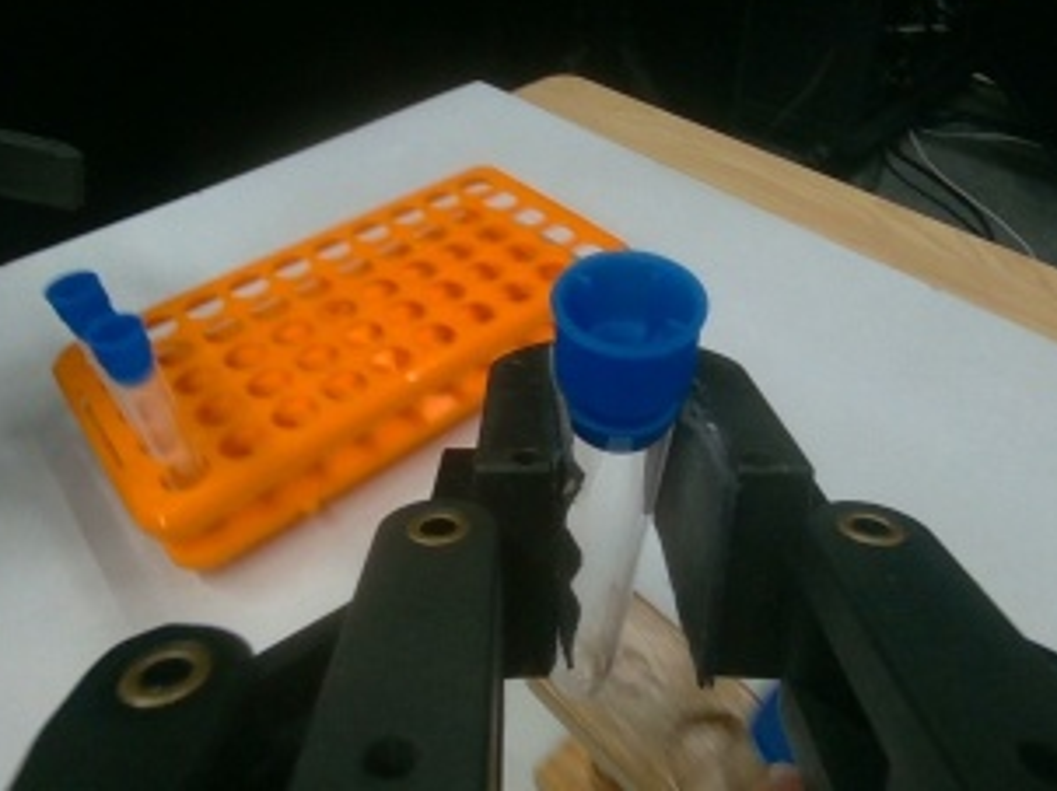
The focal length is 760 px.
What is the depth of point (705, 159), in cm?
56.4
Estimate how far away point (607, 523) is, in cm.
8.9
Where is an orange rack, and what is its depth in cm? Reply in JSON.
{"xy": [327, 351], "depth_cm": 32.7}
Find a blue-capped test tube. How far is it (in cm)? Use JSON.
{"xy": [624, 295], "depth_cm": 7.8}
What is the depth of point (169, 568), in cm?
30.4
